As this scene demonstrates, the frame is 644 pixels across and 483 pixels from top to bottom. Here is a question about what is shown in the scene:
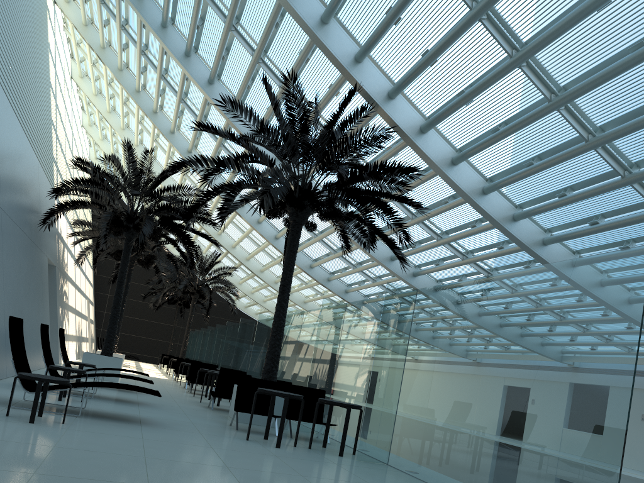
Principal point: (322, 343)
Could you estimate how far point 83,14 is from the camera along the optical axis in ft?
65.0

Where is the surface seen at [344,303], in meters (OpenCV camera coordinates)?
(0.46, -0.80, 10.89)

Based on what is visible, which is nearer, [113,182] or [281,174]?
[281,174]

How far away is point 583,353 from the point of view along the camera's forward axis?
498cm

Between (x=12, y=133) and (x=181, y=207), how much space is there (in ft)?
14.6

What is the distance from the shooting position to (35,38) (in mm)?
15490

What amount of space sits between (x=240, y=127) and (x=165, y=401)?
8.98m

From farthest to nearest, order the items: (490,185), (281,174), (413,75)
(490,185), (413,75), (281,174)

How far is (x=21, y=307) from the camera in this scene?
40.1ft

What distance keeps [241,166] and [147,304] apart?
30.4 m

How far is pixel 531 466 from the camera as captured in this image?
209 inches

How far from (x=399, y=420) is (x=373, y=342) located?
1800 millimetres

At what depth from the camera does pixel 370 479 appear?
6.49 m

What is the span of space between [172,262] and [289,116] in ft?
38.6

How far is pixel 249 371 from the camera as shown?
52.5 feet

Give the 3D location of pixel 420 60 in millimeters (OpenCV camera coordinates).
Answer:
(1787, -5136, 9956)

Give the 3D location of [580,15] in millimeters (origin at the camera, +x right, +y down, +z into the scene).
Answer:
(3494, -4441, 7421)

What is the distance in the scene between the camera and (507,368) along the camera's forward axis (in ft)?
19.5

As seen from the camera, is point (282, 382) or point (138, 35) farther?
point (138, 35)

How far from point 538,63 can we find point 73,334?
20725 millimetres

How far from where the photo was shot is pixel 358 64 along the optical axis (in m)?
11.0

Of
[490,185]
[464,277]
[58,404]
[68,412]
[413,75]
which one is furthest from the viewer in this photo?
[464,277]

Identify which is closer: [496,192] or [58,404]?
[58,404]
